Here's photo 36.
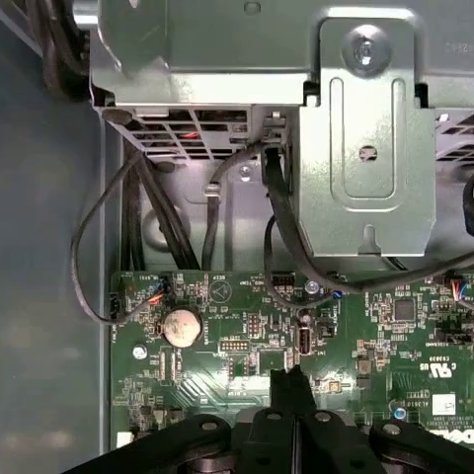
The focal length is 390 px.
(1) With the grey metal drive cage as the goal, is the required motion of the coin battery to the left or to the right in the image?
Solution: right
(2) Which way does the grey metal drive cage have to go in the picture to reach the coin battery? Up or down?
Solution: down
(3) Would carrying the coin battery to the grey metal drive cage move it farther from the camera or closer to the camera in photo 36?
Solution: closer
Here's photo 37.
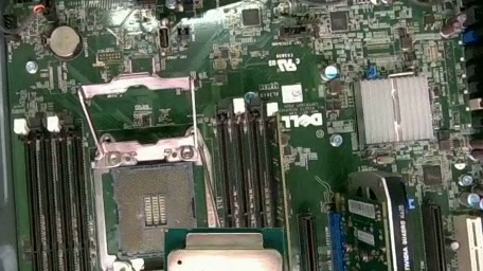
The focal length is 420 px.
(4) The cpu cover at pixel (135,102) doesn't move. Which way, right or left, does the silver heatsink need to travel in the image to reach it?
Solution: left
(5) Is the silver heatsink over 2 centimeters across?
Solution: yes
